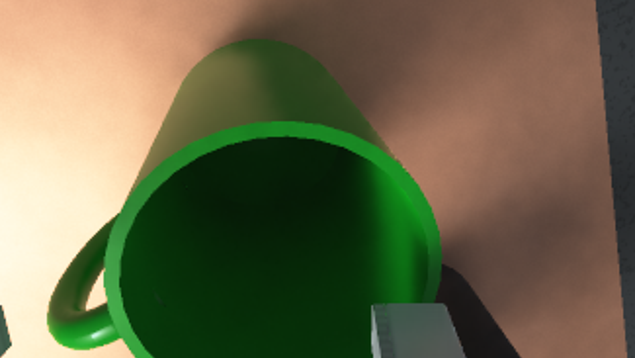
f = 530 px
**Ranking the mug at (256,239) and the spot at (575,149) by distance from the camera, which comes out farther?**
The spot at (575,149)

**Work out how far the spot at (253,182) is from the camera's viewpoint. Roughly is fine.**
9 inches

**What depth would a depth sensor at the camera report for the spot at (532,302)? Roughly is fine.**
11 inches

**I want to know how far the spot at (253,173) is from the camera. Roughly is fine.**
9 inches

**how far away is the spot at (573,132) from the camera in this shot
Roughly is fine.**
9 inches

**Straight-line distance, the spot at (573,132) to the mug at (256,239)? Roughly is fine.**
6 inches

